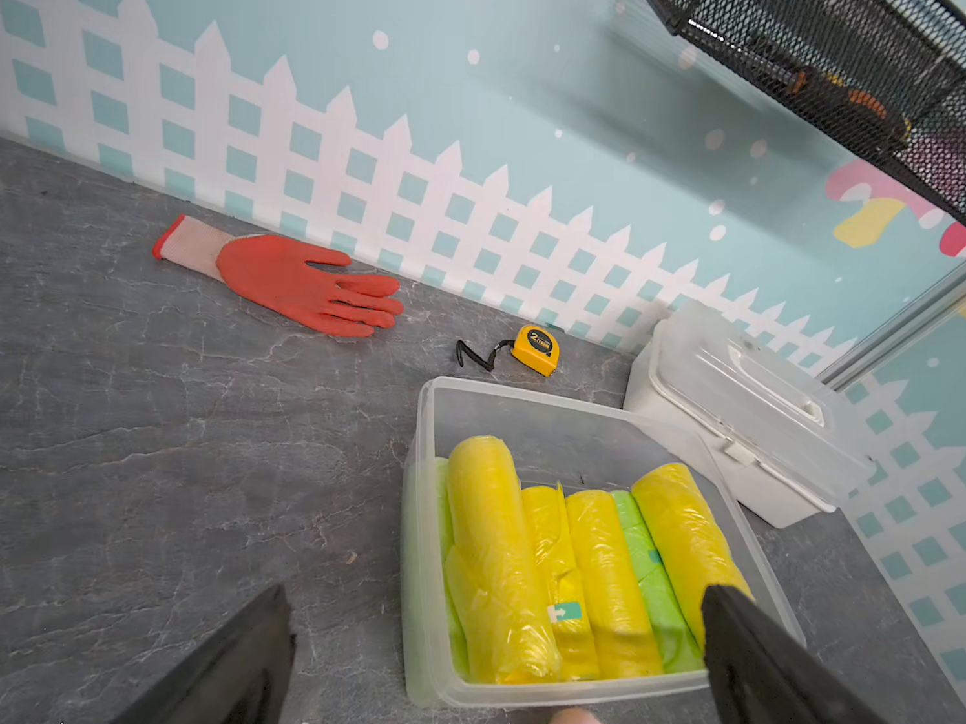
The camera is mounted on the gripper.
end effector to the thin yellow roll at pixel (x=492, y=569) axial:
11 centimetres.
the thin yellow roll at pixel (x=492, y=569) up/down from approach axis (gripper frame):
12 centimetres down.
